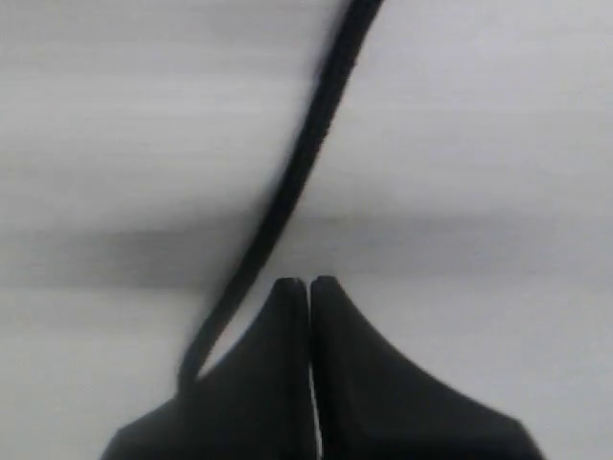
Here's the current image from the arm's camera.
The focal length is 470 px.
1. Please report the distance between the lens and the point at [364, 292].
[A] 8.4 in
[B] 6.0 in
[B] 6.0 in
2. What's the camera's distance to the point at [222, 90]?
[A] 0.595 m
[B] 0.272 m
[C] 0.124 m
[C] 0.124 m
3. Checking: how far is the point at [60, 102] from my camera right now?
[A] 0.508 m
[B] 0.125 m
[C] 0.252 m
[B] 0.125 m
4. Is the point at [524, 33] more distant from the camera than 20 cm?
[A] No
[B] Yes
[A] No
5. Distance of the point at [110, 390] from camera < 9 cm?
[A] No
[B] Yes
[A] No
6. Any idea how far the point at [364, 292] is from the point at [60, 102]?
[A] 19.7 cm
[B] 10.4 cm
[B] 10.4 cm
